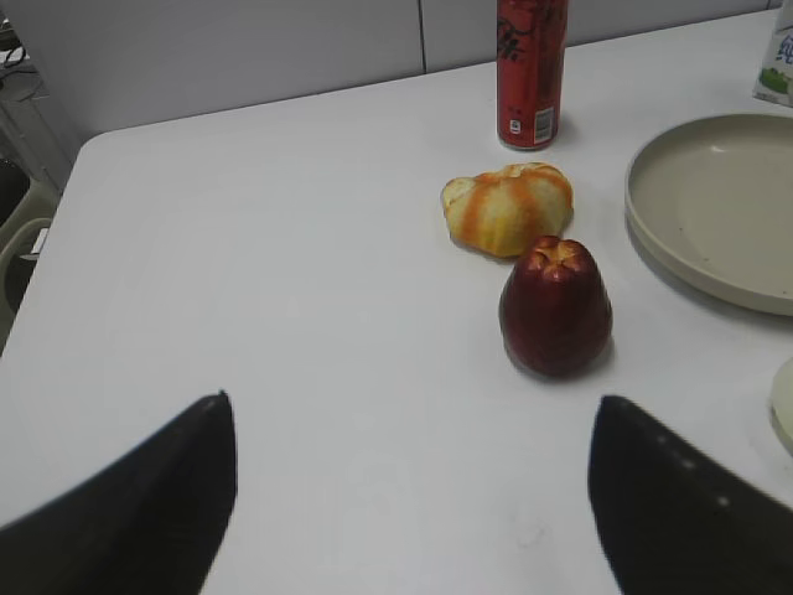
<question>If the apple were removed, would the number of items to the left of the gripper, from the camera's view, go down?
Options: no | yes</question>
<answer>no</answer>
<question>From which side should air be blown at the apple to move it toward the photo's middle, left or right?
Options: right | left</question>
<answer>right</answer>
